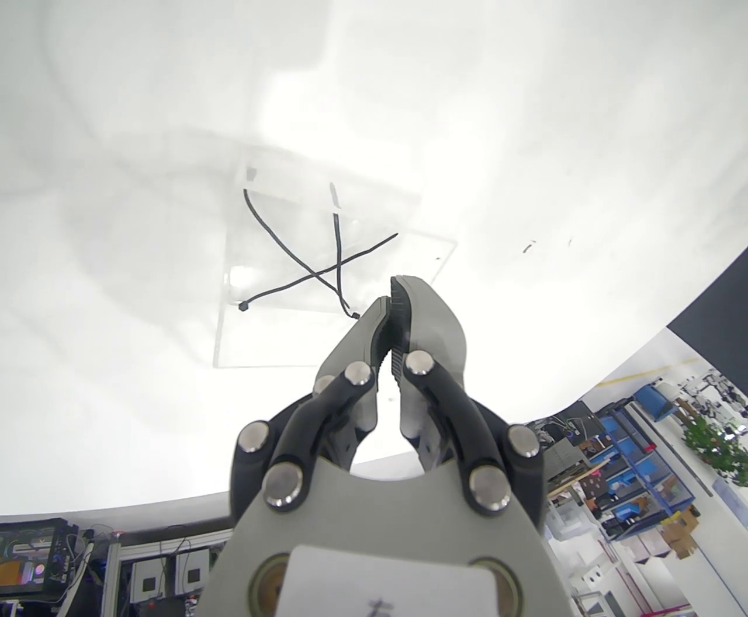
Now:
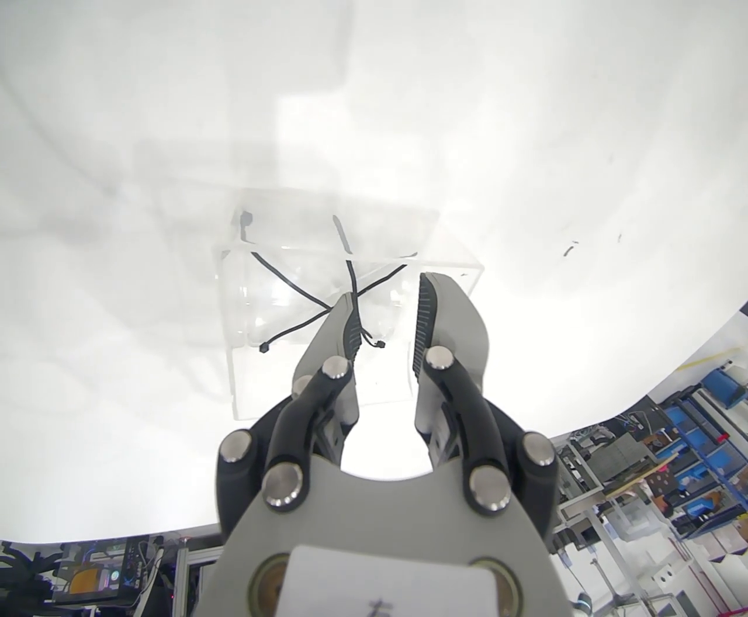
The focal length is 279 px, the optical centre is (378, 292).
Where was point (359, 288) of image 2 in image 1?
[343, 257]
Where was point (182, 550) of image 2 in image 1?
[114, 545]
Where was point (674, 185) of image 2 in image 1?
[619, 200]
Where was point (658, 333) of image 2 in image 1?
[597, 336]
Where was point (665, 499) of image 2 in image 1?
[596, 502]
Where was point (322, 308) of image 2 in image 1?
[307, 272]
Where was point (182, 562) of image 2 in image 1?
[114, 558]
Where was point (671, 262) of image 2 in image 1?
[612, 270]
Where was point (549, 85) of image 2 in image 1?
[525, 96]
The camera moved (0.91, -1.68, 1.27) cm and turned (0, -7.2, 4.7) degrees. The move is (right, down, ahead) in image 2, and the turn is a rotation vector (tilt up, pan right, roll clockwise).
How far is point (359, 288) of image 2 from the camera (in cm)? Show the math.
In image 1: (343, 257)
Lens distortion: small
With the camera's turn undone = (343, 257) rotated by (0, 7.2, -4.7) degrees = (375, 259)
Shift in y = 259 − 288 = -29 px
Pixels from centre = 259 − 292 = -33 px
Depth = (focal length × move down − pixels from centre × move ahead) / shift = (279 × (-1.68) − (-33) × 1.27) / (-29) = (-468.72 − (-41.91)) / (-29) = -426.81 / (-29) = 14.7 cm
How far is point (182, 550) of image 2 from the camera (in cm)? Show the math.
In image 1: (114, 545)
Lens distortion: too large to triangulate
Depth by eye ≈ 212.6 cm
